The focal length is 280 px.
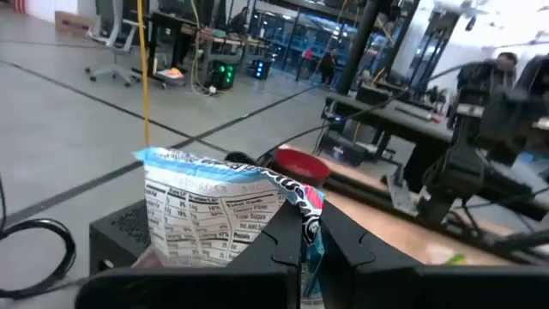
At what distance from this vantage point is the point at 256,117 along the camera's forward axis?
389.2 cm

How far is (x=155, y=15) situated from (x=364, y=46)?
3.496m

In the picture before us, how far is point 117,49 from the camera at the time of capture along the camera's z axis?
335.2cm

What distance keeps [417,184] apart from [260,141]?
2.489m

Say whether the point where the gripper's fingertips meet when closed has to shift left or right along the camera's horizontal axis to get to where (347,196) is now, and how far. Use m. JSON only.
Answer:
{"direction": "right", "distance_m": 0.143}

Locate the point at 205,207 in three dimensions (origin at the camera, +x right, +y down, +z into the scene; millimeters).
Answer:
(-33, 23, 129)

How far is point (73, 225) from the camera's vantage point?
1.420 meters

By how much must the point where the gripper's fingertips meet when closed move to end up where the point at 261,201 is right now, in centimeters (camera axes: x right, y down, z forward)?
(-1.7, 0.0, 0.9)

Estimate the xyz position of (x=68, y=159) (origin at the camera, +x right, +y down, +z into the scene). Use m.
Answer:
(-1.434, 0.016, 1.887)

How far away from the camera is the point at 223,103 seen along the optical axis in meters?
4.046

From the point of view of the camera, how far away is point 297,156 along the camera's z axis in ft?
1.887

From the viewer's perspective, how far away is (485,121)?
1.096 ft

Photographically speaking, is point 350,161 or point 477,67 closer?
point 477,67

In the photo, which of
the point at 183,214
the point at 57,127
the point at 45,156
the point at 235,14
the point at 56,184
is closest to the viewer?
the point at 183,214

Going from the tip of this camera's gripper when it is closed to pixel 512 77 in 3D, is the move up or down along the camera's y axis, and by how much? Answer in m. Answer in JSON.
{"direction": "up", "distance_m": 0.166}

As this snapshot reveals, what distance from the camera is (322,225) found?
0.265 ft

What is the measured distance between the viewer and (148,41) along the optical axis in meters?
3.696

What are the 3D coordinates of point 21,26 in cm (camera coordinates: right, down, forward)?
(-423.5, -217.1, 457.1)

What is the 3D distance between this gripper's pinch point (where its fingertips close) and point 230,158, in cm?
46.6

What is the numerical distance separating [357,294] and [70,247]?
4.706 feet

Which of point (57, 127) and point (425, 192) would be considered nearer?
point (425, 192)

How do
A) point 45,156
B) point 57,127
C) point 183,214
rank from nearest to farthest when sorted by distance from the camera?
1. point 183,214
2. point 45,156
3. point 57,127

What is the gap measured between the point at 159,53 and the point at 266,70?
7.001 ft

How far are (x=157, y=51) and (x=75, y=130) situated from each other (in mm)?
2111

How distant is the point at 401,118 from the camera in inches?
35.26

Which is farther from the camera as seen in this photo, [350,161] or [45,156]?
[350,161]

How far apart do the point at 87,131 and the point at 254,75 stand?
3.754 meters
